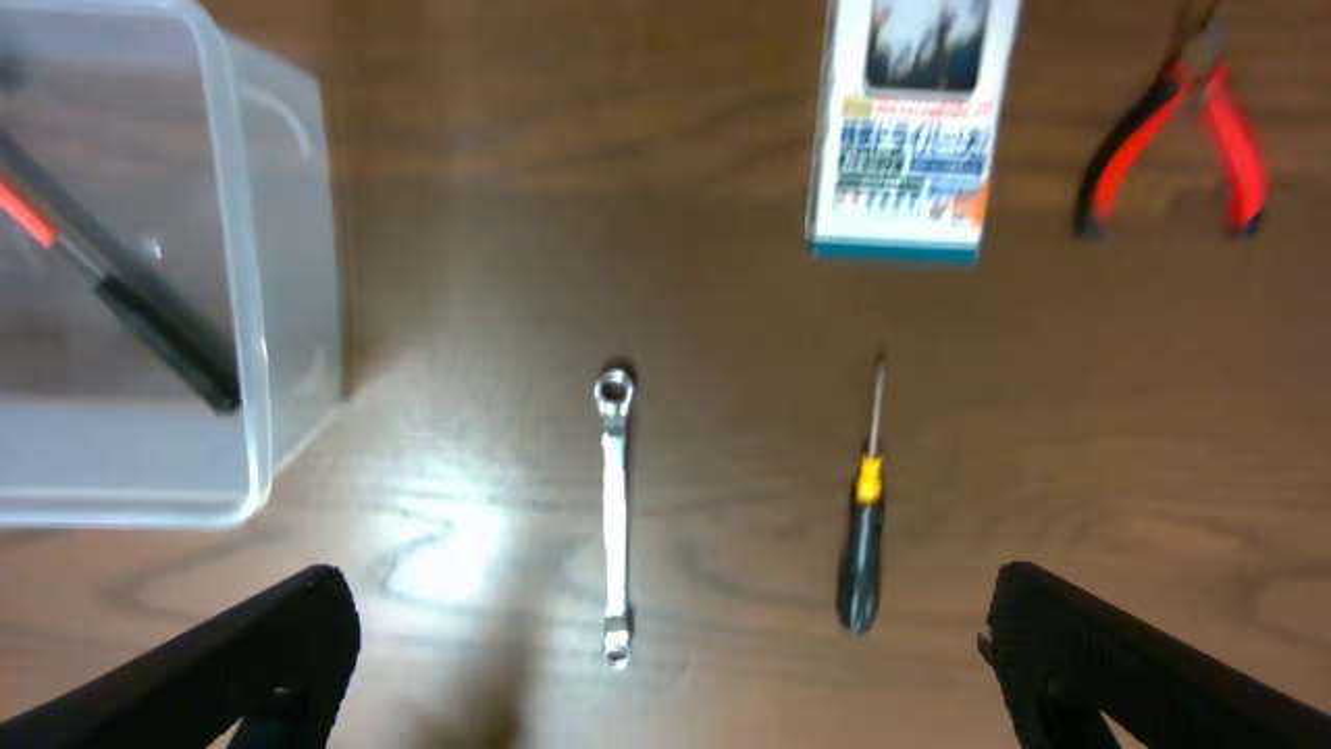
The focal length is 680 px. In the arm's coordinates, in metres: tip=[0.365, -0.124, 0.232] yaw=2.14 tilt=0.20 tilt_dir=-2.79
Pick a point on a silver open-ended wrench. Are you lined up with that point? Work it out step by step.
Silver open-ended wrench: at (616, 381)
Going straight down, the gripper lands at: (640, 328)
Error right in the picture ~ -0.011 m
Error up in the picture ~ -0.027 m
Picture right, in the arm's axes = (cos(yaw), sin(yaw)) = (cos(2.14), sin(2.14)) = (-0.539, 0.842)
Picture up, in the arm's axes = (-sin(yaw), cos(yaw)) = (-0.842, -0.539)
Move = error right * picture right + error up * picture up = -0.011 * (-0.539, 0.842) + (-0.027) * (-0.842, -0.539) = (0.029, 0.005) m
Target = tip + move = (0.365, -0.124) + (0.029, 0.005) = (0.394, -0.119) m
Distance to move = sqrt(0.029**2 + 0.005**2) = 0.029 m
Lined up (within 0.02 m)? 0.029 >= 0.02, so no
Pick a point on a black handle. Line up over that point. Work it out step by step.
Black handle: at (862, 558)
Going straight down, the gripper lands at: (640, 328)
Error right in the picture ~ 0.115 m
Error up in the picture ~ -0.119 m
Picture right, in the arm's axes = (cos(yaw), sin(yaw)) = (cos(2.14), sin(2.14)) = (-0.539, 0.842)
Picture up, in the arm's axes = (-sin(yaw), cos(yaw)) = (-0.842, -0.539)
Move = error right * picture right + error up * picture up = 0.115 * (-0.539, 0.842) + (-0.119) * (-0.842, -0.539) = (0.038, 0.161) m
Target = tip + move = (0.365, -0.124) + (0.038, 0.161) = (0.403, 0.037) m
Distance to move = sqrt(0.038**2 + 0.161**2) = 0.165 m
Already lined up (within 0.02 m)? 0.165 >= 0.02, so no
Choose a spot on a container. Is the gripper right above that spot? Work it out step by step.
Container: at (159, 113)
Going straight down, the gripper lands at: (640, 328)
Error right in the picture ~ -0.218 m
Error up in the picture ~ 0.098 m
Picture right, in the arm's axes = (cos(yaw), sin(yaw)) = (cos(2.14), sin(2.14)) = (-0.539, 0.842)
Picture up, in the arm's axes = (-sin(yaw), cos(yaw)) = (-0.842, -0.539)
Move = error right * picture right + error up * picture up = -0.218 * (-0.539, 0.842) + 0.098 * (-0.842, -0.539) = (0.035, -0.236) m
Target = tip + move = (0.365, -0.124) + (0.035, -0.236) = (0.400, -0.360) m
Distance to move = sqrt(0.035**2 + (-0.236)**2) = 0.239 m
Lined up (within 0.02 m)? 0.239 >= 0.02, so no
